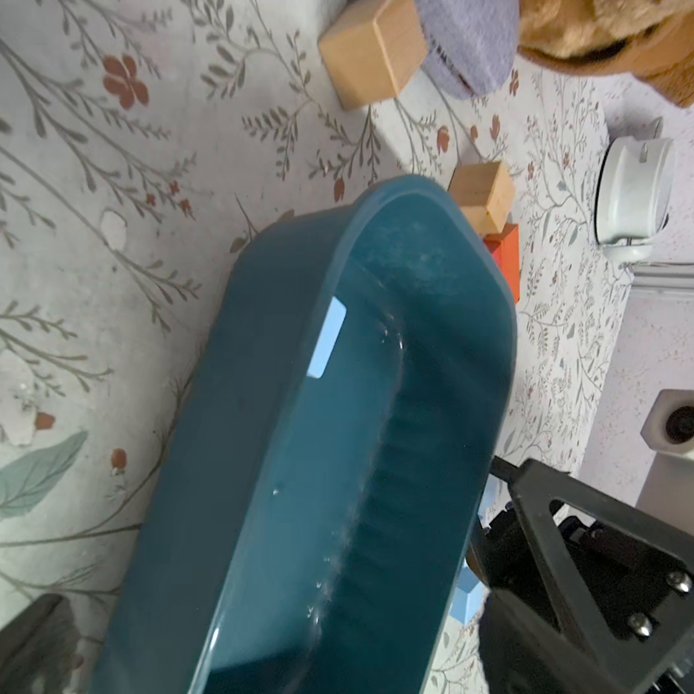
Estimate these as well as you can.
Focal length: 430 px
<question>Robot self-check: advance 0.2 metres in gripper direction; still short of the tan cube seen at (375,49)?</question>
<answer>no</answer>
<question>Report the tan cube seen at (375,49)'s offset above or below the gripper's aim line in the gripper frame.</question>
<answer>Move the gripper 0.116 metres up.</answer>
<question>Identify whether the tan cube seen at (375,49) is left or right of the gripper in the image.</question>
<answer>Right, judging by the image.</answer>
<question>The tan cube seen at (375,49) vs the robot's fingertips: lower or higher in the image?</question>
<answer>The tan cube seen at (375,49) is higher in the image.</answer>
